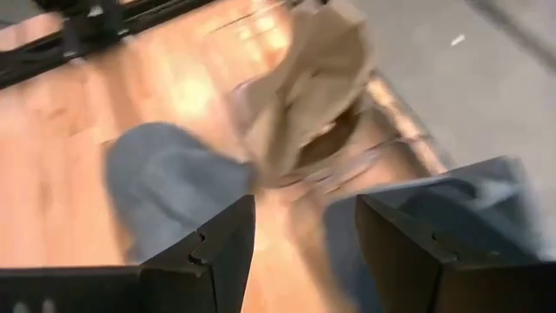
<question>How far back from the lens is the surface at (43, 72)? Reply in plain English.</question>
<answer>The estimated depth of the surface at (43, 72) from the camera is 553 mm.</answer>
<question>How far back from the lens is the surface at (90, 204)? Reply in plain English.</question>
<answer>The estimated depth of the surface at (90, 204) from the camera is 421 mm.</answer>
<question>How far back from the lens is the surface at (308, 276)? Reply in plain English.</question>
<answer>The estimated depth of the surface at (308, 276) from the camera is 346 mm.</answer>
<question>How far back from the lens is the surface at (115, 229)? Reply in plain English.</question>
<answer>The estimated depth of the surface at (115, 229) from the camera is 400 mm.</answer>
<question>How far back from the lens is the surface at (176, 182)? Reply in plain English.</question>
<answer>The estimated depth of the surface at (176, 182) from the camera is 368 mm.</answer>
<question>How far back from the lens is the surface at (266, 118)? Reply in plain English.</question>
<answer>The estimated depth of the surface at (266, 118) from the camera is 352 mm.</answer>
